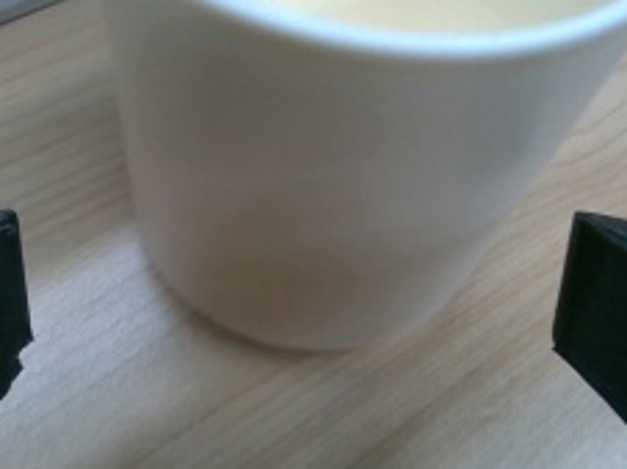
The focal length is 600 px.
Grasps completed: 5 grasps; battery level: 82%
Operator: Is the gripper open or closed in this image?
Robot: Open
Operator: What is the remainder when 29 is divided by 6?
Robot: 5
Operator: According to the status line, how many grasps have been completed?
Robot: 5 grasps
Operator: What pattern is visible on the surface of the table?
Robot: Wood grain
Operator: what depth is the mug near (363, 120) at
In centimetres, please.
Robot: ~7.5 cm
Operator: I need the actual distance from the spot at (551, 280) to the mug near (363, 120), not the on-screen one. In centimetres, please.
Robot: ~10.3 cm
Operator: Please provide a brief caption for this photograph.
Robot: Pale cup between gripper fingers
